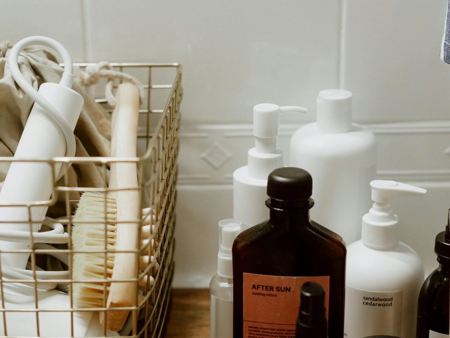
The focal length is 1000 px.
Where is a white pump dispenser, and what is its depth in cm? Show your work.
Pixel: (382, 271)
Endpoints: (378, 334), (389, 181)
Size in pixels = sqrt((389 - 378)^2 + (334 - 181)^2) = 153 px
True size ≈ 12.9 cm
Depth = focal length * true size / size in pixels = 1000 * 12.9 / 153 = 84.3 cm
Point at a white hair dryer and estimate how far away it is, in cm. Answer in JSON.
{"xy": [12, 297], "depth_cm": 78.0}
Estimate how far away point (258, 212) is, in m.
0.85
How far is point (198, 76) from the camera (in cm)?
97.9
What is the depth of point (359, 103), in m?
0.97
